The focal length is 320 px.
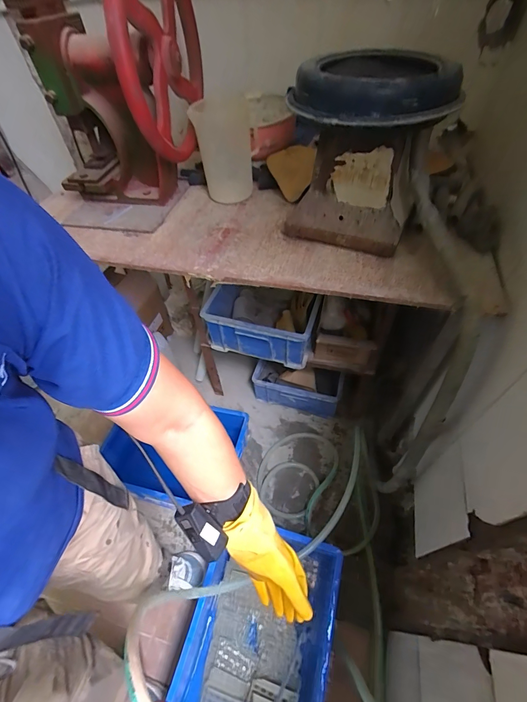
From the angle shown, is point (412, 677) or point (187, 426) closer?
point (187, 426)

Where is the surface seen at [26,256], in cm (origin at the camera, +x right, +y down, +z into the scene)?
(-13.8, -5.5, 18.9)

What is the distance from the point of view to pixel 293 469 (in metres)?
1.220

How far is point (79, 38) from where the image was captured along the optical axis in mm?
662

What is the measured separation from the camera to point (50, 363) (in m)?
0.225

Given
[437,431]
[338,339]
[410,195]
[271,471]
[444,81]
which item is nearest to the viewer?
[444,81]

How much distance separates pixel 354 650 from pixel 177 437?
0.962 m

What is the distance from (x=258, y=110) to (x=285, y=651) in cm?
143.3

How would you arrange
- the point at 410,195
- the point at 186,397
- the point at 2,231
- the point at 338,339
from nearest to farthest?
1. the point at 2,231
2. the point at 186,397
3. the point at 410,195
4. the point at 338,339

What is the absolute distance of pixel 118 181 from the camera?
830mm

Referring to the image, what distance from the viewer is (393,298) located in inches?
23.22

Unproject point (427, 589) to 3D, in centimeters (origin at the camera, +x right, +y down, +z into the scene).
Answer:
(38.7, 56.2, 76.3)

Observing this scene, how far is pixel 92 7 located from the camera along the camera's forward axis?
0.902m

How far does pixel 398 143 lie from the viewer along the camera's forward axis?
1.769 feet

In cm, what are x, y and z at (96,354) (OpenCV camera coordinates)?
(-12.5, 0.3, 24.4)

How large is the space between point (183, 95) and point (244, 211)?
0.907ft

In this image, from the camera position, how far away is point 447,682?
0.552 m

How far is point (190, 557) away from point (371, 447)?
0.735 m

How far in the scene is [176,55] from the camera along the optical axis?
2.143 feet

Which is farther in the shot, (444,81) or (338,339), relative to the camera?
(338,339)

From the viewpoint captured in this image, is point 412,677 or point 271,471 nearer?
point 412,677

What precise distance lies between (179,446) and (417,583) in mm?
812

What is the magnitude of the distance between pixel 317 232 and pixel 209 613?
107.2 centimetres
